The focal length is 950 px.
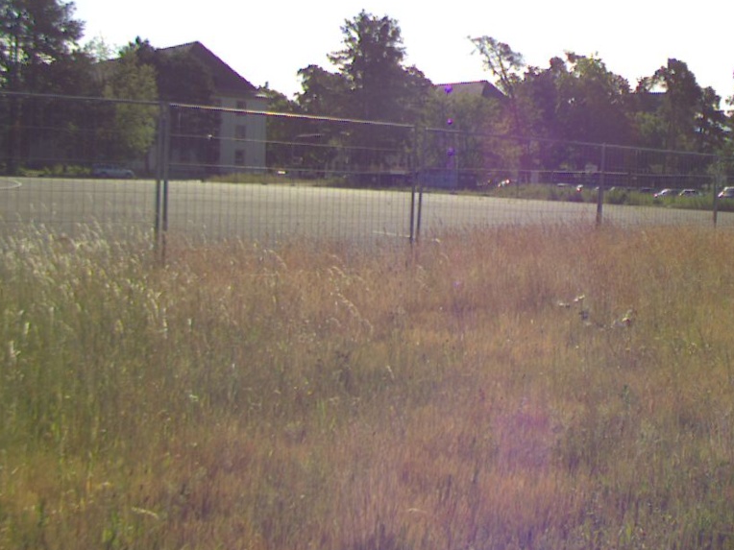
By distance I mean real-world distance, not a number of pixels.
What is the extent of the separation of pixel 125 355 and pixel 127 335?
14 centimetres

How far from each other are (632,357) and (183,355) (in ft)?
9.92

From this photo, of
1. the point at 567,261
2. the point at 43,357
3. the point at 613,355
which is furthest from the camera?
the point at 567,261

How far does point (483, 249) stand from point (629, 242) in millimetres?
1835

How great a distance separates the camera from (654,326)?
673cm

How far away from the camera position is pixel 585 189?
214ft

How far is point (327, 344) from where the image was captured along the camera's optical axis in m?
6.00

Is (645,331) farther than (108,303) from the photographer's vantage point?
Yes

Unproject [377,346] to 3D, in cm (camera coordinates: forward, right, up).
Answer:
(648, 9, -46)

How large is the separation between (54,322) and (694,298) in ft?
17.2

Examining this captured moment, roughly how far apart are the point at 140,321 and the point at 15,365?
0.67m

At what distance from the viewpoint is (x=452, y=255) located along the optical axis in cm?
912

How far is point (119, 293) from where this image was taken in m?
5.95

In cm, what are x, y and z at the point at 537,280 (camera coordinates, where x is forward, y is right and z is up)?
(935, 170, -5)

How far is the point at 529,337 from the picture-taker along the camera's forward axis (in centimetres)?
675

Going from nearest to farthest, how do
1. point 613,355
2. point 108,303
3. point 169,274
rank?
point 108,303, point 613,355, point 169,274

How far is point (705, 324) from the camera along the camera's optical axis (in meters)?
7.41

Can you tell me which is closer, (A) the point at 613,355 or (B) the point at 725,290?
(A) the point at 613,355

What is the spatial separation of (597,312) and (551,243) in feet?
12.4

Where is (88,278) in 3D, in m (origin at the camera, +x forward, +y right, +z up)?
(5.86, -1.64, -0.01)

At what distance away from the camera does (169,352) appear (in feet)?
16.7

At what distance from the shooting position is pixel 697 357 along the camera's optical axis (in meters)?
6.17
